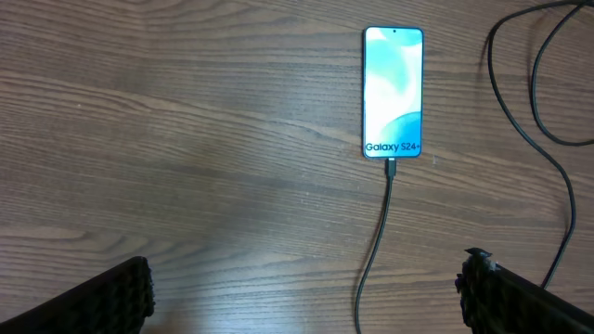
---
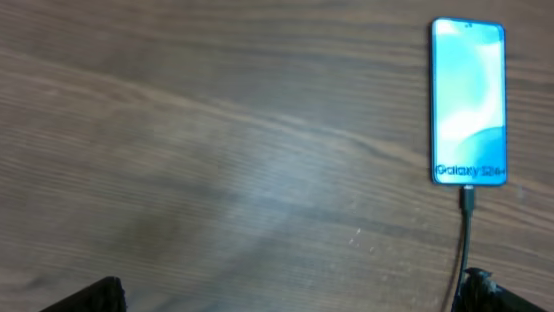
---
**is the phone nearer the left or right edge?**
right

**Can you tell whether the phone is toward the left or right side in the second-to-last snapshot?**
right

